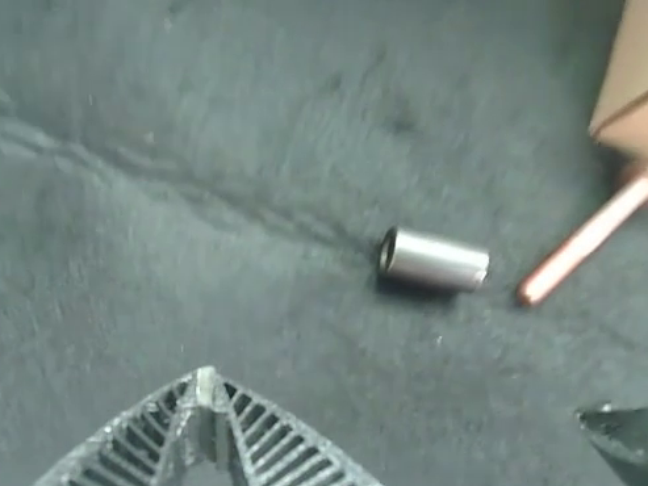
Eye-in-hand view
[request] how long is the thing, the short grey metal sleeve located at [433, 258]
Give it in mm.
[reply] That's around 36 millimetres.
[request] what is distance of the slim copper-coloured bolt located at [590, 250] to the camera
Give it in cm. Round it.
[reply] It's about 21 centimetres away.
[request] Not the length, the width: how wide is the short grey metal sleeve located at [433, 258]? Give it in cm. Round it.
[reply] About 2 centimetres across.
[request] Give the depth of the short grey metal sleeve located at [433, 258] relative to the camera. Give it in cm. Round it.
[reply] The camera is 20 centimetres from the short grey metal sleeve located at [433, 258].
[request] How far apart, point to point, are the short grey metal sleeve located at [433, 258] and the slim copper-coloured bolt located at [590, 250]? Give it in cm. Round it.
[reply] Just about 6 centimetres.
